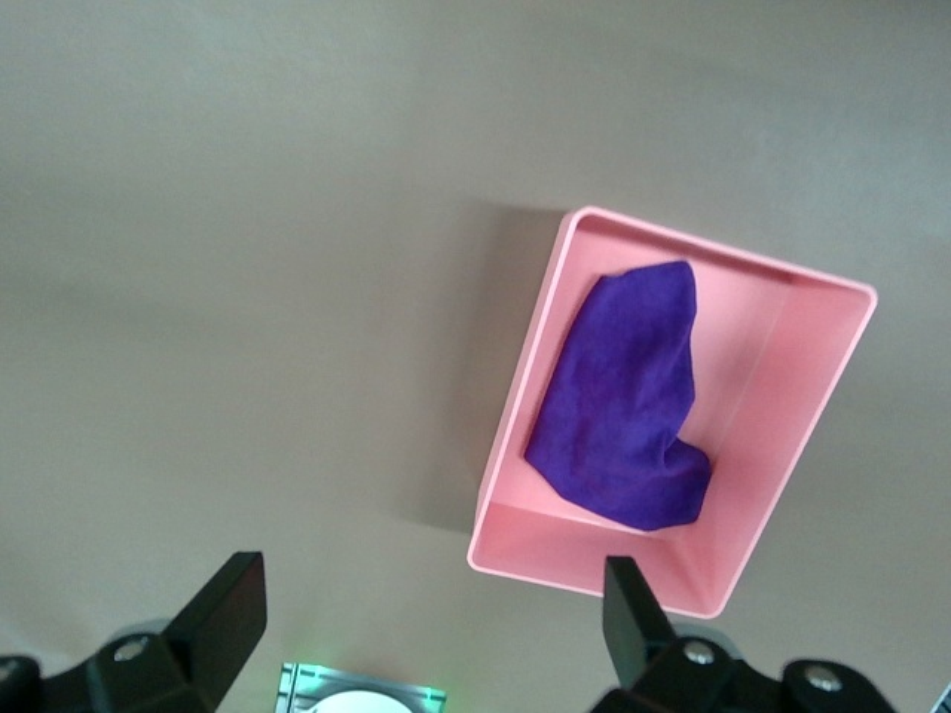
How far forward, along the gripper's axis, is the purple cloth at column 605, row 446 from the tips of the jaws? Use mm.

372

How far must the arm move sideways so the gripper is aligned with the purple cloth? Use mm.

right 133

